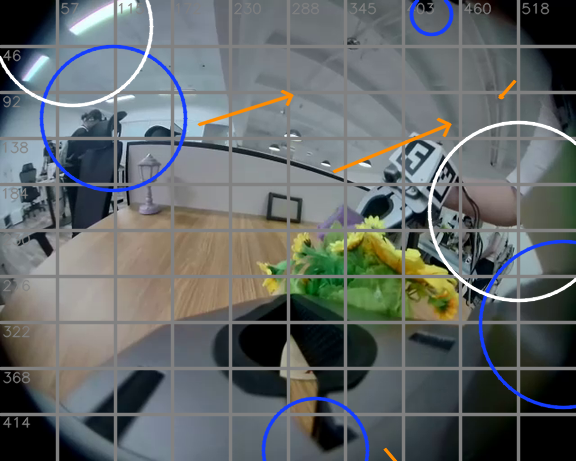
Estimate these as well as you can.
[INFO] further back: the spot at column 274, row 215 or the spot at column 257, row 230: The spot at column 274, row 215
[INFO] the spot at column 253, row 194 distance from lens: 0.532 m
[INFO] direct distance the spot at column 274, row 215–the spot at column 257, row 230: 0.152 m
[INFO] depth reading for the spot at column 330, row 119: 3.803 m
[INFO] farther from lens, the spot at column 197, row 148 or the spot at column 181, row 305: The spot at column 197, row 148
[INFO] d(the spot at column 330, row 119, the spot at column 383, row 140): 2.281 m
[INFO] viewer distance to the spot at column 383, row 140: 4.067 m
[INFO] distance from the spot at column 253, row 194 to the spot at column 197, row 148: 0.278 m
